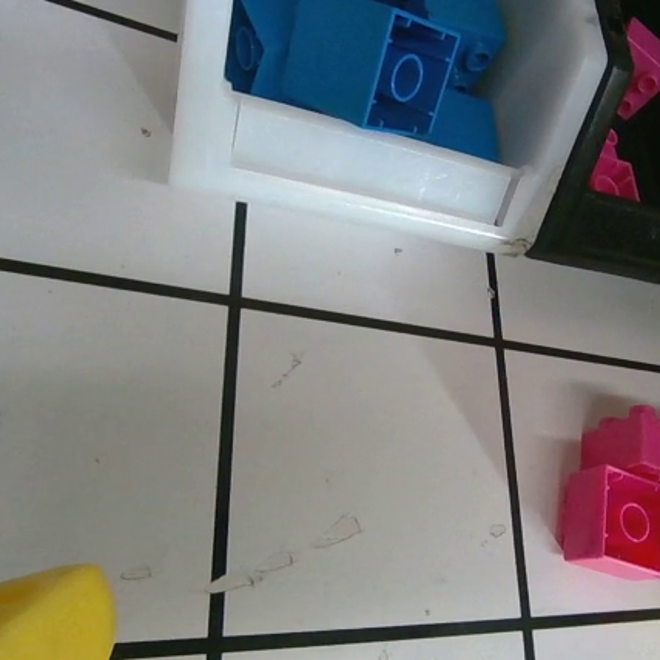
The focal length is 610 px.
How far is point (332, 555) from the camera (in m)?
0.180
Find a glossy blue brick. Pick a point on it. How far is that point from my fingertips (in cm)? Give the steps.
Where the fingertips would meet: at (411, 595), depth: about 9.4 cm
Glossy blue brick: at (369, 65), depth: about 16.7 cm
Ahead = object depth - fingertip depth = 16.7 - 9.4 = 7.3 cm
Right of the fingertips: about -1.1 cm
Down from the fingertips: about -11.9 cm
Straight-line distance = sqrt(ahead^2 + right^2 + down^2) = sqrt(7.3^2 + (-1.1)^2 + (-11.9)^2) = 14.0 cm
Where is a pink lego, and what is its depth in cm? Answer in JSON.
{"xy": [616, 520], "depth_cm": 20.3}
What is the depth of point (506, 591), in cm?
20.1
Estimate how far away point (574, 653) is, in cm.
20.4
